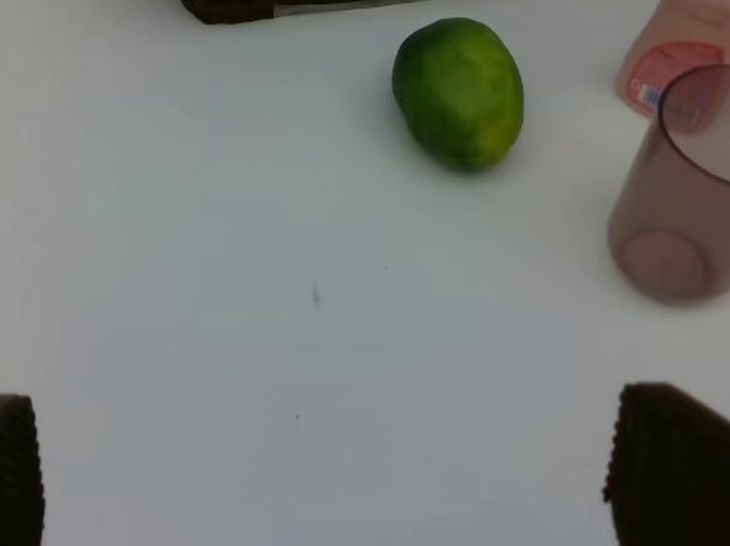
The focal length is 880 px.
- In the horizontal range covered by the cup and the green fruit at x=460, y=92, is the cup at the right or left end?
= right
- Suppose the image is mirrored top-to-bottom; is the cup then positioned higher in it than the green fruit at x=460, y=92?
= yes
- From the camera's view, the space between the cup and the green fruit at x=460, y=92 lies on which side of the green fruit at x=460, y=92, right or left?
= right
